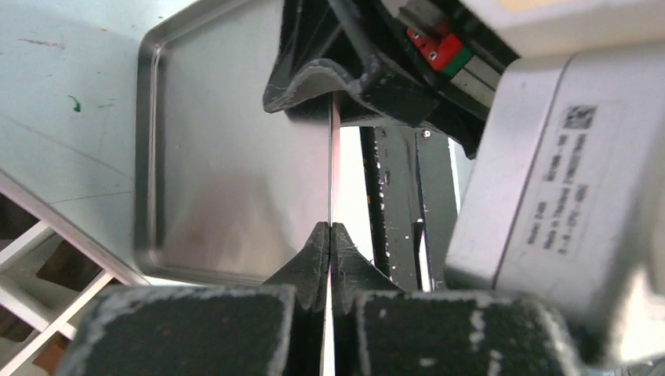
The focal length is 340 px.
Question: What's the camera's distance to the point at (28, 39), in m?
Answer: 0.234 metres

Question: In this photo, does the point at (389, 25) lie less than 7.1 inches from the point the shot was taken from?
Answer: yep

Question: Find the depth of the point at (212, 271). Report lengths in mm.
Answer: 201 millimetres

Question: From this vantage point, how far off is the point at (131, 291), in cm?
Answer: 3.5 centimetres

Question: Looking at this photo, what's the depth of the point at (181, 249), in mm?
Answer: 224 millimetres

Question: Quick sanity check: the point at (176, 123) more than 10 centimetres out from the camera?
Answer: yep

